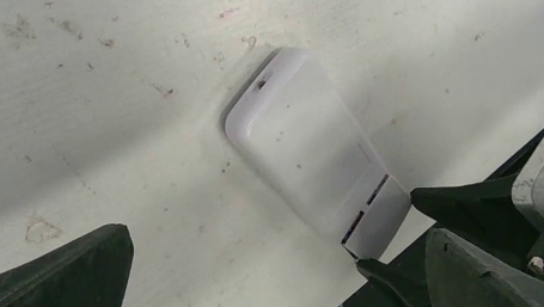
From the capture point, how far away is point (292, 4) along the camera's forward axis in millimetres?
245

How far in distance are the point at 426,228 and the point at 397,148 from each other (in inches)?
3.11

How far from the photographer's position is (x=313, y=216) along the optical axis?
26.6cm

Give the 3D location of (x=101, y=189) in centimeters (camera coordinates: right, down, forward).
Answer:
(-6.8, 1.4, 20.8)

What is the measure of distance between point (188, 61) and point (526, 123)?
1.056 ft

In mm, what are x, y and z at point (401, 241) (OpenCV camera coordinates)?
(89, 61, 349)

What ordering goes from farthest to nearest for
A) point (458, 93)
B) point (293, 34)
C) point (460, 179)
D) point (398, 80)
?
point (460, 179) → point (458, 93) → point (398, 80) → point (293, 34)

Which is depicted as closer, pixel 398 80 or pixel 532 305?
pixel 532 305

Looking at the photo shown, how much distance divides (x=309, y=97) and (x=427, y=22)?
0.12 meters

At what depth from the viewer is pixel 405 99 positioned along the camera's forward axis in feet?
1.03

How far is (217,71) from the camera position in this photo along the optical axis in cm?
22.8

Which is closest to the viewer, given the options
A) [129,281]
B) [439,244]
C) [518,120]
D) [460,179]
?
[439,244]

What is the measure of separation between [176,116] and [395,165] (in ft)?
0.52

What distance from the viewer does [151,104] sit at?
0.21 m

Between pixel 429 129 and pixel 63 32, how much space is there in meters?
0.24

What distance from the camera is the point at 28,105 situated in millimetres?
185

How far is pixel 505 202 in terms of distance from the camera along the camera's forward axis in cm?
24.3

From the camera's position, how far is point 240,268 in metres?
0.26

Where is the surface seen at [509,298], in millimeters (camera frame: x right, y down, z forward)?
(42, 26, 89)

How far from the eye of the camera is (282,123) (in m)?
0.24

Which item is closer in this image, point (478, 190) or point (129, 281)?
point (129, 281)

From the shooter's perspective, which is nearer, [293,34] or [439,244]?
[439,244]

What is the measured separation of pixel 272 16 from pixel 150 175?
90 mm
